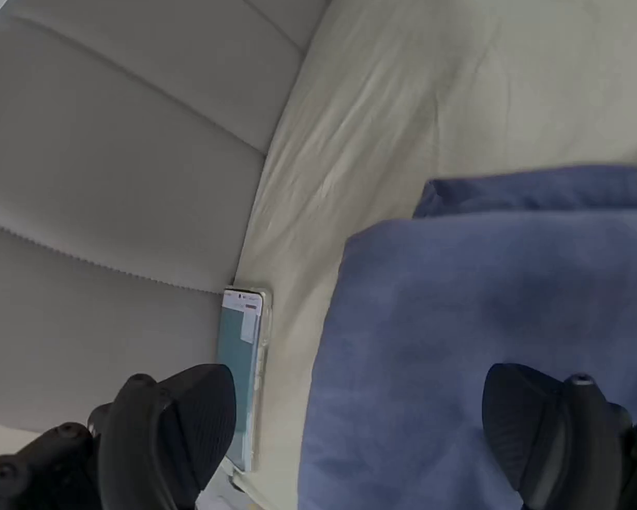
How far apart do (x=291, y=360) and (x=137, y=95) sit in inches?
10.39

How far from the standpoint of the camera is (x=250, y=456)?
227 mm

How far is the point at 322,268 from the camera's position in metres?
0.226

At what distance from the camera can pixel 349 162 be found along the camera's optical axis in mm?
236

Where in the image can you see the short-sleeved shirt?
(527, 359)

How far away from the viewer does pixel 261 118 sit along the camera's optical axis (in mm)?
312

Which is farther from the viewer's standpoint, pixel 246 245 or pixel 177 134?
pixel 246 245

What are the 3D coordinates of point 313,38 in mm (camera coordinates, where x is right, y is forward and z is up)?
(-16, 349, 310)

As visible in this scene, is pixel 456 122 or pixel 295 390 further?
pixel 295 390

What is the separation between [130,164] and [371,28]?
0.966 feet

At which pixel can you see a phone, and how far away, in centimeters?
[244,373], 24.8 centimeters

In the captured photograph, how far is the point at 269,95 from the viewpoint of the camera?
1.033ft

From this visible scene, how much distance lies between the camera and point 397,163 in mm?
201

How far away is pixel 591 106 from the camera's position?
10.8 cm

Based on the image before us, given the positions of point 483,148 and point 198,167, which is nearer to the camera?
point 483,148

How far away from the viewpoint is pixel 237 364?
0.257m

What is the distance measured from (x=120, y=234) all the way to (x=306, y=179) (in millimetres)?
173

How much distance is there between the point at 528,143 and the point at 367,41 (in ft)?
0.745

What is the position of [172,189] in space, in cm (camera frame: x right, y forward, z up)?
(-13.5, 24.7, 5.7)
